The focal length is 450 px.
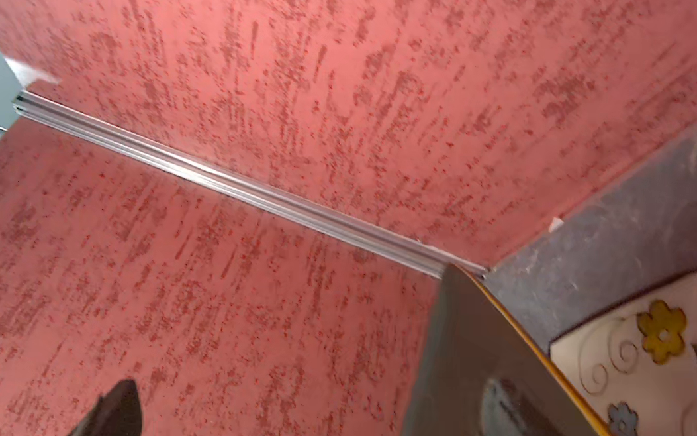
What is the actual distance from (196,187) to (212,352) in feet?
0.926

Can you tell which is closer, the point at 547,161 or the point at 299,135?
the point at 547,161

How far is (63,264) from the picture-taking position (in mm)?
724

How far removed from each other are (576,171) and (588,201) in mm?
38

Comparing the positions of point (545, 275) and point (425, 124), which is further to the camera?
point (545, 275)

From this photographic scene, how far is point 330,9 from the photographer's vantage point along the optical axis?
46.6cm

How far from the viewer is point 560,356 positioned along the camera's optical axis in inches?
21.78

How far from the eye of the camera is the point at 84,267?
73.2 cm

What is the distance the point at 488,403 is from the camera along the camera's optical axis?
0.097m

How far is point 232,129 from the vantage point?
27.95 inches

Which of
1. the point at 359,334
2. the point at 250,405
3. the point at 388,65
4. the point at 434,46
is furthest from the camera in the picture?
the point at 359,334

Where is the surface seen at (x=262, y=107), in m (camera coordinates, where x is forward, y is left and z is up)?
(0.643, 0.130, 0.156)

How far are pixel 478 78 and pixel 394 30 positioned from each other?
110mm

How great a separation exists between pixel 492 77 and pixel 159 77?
1.558 feet

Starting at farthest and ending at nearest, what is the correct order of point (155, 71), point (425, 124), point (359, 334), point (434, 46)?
1. point (359, 334)
2. point (155, 71)
3. point (425, 124)
4. point (434, 46)

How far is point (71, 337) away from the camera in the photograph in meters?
0.689

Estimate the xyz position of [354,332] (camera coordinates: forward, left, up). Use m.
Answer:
(0.807, -0.005, -0.177)

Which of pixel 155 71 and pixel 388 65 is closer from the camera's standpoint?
pixel 388 65

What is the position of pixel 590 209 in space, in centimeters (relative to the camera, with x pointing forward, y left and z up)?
(59.9, -30.0, 1.6)

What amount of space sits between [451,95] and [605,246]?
239mm

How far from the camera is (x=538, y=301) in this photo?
658 mm

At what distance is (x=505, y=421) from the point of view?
0.087 m

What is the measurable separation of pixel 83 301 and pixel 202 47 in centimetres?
44.1
